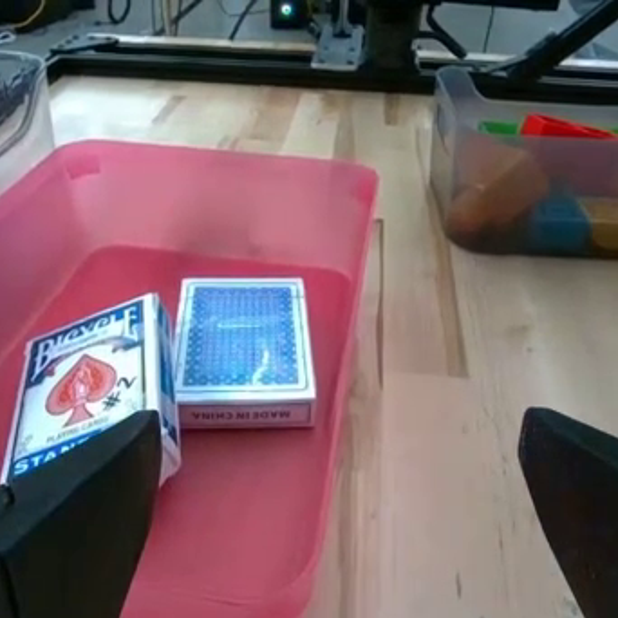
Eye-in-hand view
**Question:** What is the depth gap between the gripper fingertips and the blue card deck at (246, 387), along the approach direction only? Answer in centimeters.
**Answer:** 13.6 cm

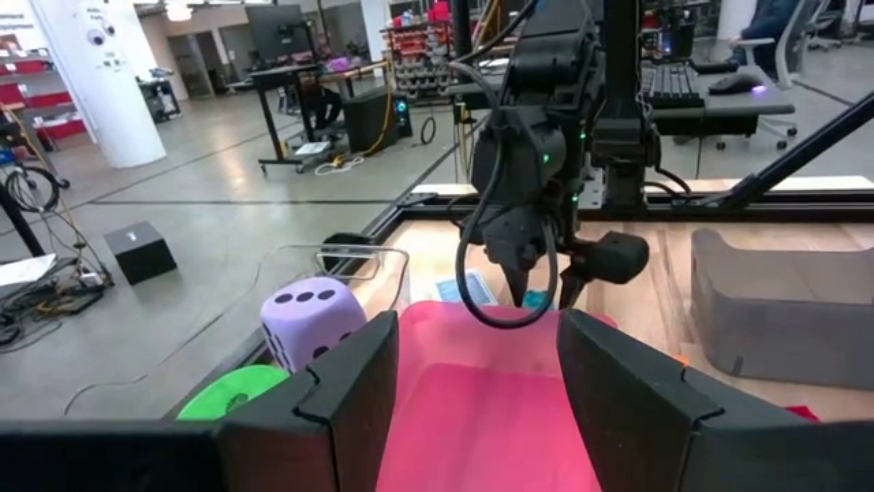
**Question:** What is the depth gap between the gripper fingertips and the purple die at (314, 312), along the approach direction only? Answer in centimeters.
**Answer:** 25.9 cm

